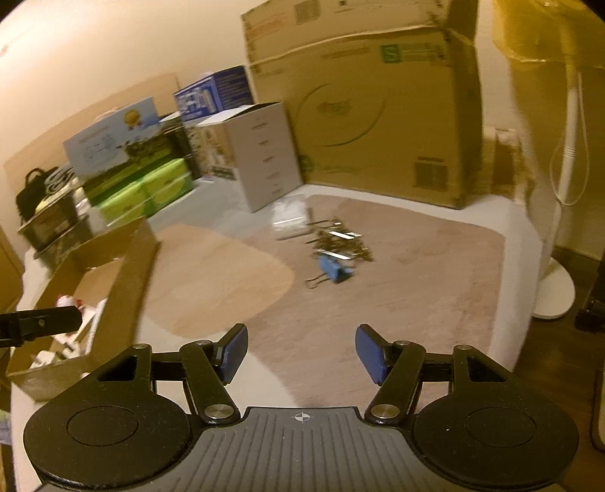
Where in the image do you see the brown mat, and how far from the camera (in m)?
(416, 288), 0.289 m

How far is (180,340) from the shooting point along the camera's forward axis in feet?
0.996

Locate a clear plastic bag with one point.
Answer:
(289, 218)

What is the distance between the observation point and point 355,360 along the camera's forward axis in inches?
9.54

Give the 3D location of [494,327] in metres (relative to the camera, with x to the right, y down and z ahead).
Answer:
(0.189, 0.064, 0.225)

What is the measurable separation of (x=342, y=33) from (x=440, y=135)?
20.9 cm

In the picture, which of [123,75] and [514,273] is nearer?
[514,273]

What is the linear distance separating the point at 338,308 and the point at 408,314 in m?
0.075

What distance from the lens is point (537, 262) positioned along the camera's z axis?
0.327 metres

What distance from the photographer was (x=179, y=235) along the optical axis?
52.0 cm

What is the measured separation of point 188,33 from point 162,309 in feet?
6.152

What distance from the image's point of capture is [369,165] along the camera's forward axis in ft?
1.459

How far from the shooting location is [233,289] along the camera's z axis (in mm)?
356

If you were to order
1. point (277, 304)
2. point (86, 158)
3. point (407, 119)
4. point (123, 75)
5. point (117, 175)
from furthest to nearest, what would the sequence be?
point (123, 75)
point (117, 175)
point (86, 158)
point (407, 119)
point (277, 304)

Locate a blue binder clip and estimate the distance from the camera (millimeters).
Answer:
[333,267], 322 millimeters

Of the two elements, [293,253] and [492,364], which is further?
[293,253]

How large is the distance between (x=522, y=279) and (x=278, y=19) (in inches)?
22.02

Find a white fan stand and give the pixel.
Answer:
(556, 288)

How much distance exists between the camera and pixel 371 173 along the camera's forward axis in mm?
453

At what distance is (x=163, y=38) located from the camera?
1.344m

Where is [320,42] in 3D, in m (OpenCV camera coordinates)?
(0.030, -0.343, 0.346)
